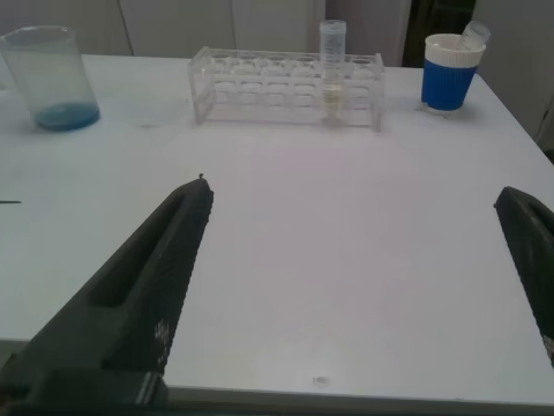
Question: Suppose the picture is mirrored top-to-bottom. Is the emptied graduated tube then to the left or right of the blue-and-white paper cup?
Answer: left

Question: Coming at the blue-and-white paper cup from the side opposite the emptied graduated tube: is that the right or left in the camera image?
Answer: right

